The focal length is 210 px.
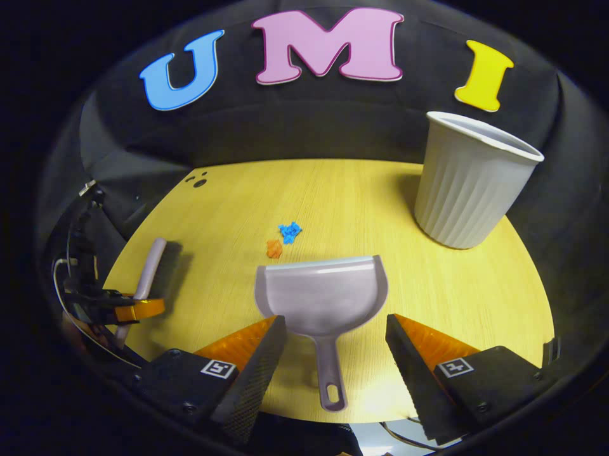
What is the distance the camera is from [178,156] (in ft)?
2.111

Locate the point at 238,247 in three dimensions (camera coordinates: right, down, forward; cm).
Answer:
(-14.0, 4.5, 40.8)

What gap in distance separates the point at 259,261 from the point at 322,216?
0.578 ft

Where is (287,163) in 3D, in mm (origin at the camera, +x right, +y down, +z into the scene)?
(-62, -244, 649)

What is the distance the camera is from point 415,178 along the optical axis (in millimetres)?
516

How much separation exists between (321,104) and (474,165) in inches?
16.29

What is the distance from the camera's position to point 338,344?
9.45 inches

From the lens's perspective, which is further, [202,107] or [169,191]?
[169,191]

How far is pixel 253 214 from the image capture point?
1.580ft

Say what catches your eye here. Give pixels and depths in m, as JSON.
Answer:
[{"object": "ribbed white garbage bin", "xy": [471, 183], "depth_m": 0.214}, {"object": "pale dustpan", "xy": [322, 297], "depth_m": 0.301}]

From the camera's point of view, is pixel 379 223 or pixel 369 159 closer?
pixel 379 223

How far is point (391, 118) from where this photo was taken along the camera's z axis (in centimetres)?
43.3

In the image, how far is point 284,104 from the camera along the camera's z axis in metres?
0.451

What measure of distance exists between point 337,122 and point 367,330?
0.555 meters

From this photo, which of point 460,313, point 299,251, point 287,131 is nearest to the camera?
point 460,313

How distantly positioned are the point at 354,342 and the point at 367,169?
52.9 centimetres

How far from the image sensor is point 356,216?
43.1cm

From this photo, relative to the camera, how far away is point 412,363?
0.238 feet
